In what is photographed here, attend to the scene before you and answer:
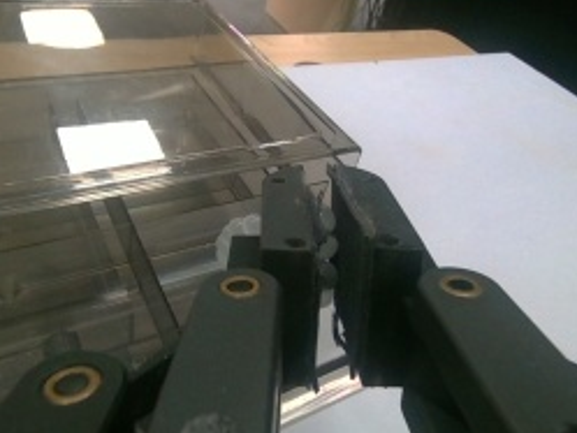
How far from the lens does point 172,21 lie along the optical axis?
0.765 feet

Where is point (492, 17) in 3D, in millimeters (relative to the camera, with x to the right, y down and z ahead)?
(487, -478, 1209)

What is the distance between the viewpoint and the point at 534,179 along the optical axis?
391 mm

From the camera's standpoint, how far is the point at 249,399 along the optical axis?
5.4cm

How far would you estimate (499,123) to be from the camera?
0.447 m

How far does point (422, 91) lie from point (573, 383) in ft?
1.418

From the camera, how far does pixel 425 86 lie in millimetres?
468

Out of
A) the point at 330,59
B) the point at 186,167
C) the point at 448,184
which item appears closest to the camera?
the point at 186,167

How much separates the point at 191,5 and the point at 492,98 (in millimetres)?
341

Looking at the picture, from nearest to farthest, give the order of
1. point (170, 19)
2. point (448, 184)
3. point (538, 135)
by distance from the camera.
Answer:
point (170, 19) < point (448, 184) < point (538, 135)

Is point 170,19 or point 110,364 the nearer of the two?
point 110,364

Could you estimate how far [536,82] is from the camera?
0.534 m

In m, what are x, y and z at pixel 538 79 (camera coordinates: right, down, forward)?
(0.265, -0.146, 0.540)

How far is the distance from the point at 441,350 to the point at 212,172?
0.097 metres

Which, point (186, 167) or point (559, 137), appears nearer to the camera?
point (186, 167)

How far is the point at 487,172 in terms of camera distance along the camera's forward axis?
383 mm

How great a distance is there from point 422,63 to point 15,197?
45.7 centimetres

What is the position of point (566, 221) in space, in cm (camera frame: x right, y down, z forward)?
(19.4, 0.3, 35.9)

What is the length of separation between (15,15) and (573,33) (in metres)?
1.127

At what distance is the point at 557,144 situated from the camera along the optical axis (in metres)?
0.441

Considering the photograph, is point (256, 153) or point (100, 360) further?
point (256, 153)

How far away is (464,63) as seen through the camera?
1.735ft

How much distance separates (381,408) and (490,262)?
0.131 meters
